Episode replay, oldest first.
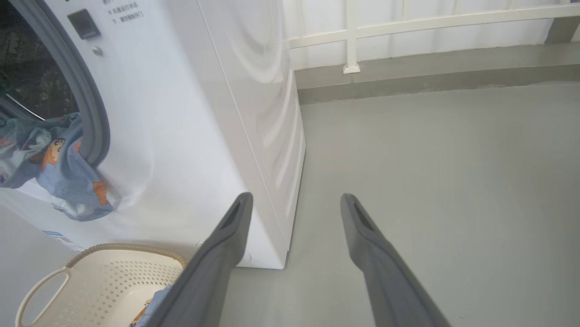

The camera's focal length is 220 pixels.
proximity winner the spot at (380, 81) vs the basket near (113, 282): the basket near (113, 282)
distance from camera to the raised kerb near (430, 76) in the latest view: 34.9 in
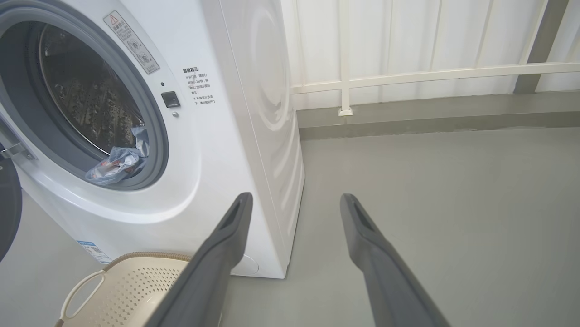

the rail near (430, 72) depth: 41.7 in
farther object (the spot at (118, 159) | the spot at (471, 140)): the spot at (471, 140)
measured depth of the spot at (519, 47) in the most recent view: 37.2 in
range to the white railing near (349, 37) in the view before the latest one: 37.9 in
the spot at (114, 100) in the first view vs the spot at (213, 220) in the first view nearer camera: the spot at (114, 100) in the first view
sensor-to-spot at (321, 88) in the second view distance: 46.2 in
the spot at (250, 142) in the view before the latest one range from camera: 12.3 in
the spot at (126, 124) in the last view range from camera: 20.7 in
